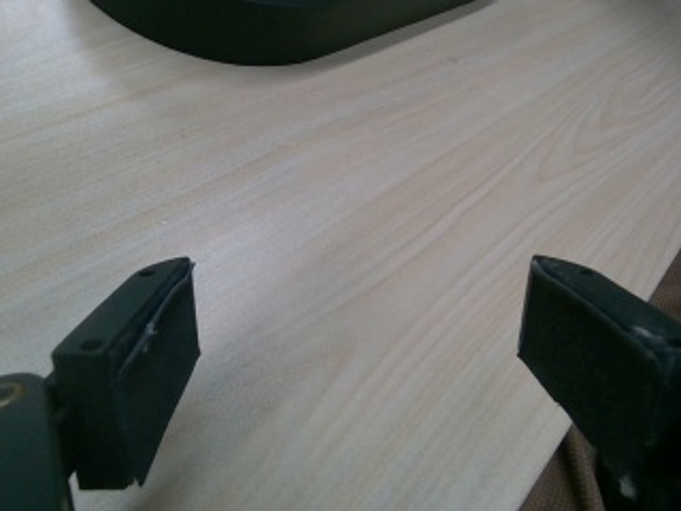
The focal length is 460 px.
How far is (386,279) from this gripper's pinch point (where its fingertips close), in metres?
0.057

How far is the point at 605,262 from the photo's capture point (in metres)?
0.216

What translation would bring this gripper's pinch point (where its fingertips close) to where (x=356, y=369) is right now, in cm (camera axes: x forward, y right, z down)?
(3.4, 0.2, 2.9)

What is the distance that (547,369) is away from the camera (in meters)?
0.092

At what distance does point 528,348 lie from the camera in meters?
0.098

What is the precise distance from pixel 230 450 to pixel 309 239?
2.93 inches

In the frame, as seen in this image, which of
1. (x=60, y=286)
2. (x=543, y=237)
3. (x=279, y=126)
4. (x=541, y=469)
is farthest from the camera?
(x=543, y=237)

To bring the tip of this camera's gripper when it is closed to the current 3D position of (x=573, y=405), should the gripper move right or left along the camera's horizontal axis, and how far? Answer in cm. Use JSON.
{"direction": "right", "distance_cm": 3.9}

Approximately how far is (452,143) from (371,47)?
0.065m

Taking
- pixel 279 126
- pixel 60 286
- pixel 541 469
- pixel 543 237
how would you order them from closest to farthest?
pixel 60 286, pixel 541 469, pixel 279 126, pixel 543 237

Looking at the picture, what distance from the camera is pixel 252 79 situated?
0.193 metres

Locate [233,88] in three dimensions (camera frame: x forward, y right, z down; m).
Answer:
(0.187, -0.044, -0.069)

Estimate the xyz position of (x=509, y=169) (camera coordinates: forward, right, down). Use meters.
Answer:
(0.225, 0.080, -0.041)

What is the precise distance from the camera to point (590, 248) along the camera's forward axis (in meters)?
0.217

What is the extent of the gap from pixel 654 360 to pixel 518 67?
0.249 meters

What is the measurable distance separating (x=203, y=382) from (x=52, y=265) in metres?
0.056

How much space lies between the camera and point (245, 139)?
0.177 m

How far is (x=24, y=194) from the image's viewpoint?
0.447 ft

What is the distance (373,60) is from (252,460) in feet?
0.621

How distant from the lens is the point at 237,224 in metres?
0.158

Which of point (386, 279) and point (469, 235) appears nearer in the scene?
point (386, 279)

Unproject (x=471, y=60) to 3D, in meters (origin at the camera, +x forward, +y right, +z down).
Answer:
(0.261, 0.072, -0.108)

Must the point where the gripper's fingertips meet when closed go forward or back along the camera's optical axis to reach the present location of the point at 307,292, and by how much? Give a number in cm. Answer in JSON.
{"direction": "forward", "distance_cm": 4.1}

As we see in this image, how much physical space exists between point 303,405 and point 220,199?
75 millimetres

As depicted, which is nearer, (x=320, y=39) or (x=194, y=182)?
(x=194, y=182)

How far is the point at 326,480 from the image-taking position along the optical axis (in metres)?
0.129

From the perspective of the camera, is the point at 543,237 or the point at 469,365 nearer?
the point at 469,365
